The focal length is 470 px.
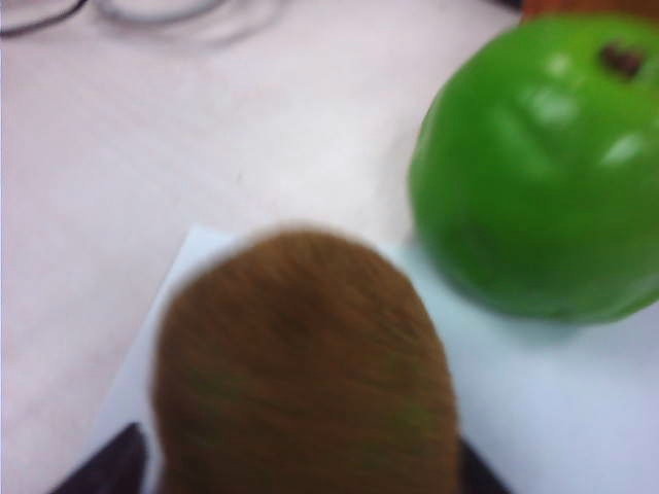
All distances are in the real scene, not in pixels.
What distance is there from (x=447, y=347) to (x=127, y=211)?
0.353 feet

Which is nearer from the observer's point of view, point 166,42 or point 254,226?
point 254,226

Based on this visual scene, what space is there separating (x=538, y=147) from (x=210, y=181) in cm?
10.7

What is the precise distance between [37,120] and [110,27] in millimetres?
70

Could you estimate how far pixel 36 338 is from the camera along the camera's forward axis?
0.403ft

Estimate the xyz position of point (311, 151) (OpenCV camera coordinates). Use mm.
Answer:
(-9, -35, 174)

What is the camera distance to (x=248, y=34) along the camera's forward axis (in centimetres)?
22.3

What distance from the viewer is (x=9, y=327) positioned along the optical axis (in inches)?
4.89

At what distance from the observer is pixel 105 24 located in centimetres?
22.1

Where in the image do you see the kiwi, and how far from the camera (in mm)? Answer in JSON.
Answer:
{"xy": [304, 365], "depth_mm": 87}

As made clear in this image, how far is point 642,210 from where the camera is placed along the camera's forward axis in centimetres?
9.0

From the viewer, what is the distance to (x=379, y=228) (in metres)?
0.152

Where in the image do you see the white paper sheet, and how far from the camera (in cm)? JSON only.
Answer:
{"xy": [556, 412], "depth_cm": 11.7}

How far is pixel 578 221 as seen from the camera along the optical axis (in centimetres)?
9.4

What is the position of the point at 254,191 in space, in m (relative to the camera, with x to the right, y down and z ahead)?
(-0.028, -0.018, 0.160)

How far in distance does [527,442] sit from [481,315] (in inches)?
1.37

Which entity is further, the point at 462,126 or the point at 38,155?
the point at 38,155

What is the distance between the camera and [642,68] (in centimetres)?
9.7

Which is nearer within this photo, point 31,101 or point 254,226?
point 254,226
